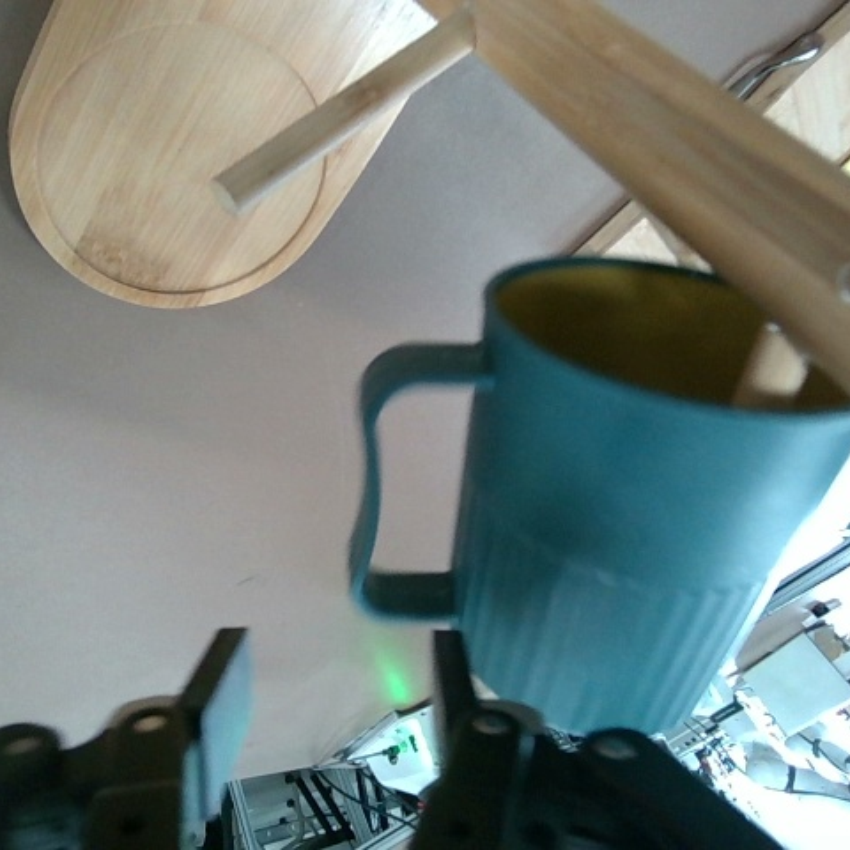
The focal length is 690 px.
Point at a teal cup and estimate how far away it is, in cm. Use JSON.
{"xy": [633, 505], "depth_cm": 12.6}
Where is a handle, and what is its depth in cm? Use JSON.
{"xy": [385, 594], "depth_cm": 17.9}
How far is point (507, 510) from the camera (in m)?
0.147
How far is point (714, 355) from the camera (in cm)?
13.6
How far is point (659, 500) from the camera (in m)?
0.124
